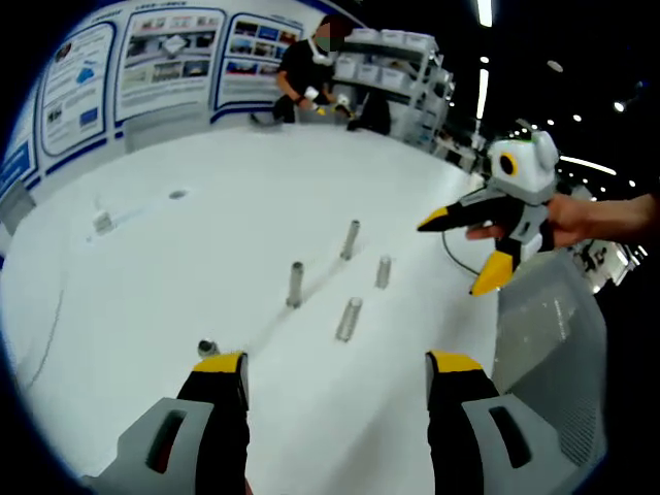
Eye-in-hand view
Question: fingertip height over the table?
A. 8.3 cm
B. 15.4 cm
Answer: A

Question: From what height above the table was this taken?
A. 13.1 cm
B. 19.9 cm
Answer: B

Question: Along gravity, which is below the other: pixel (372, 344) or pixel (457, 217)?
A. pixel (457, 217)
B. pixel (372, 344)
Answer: B

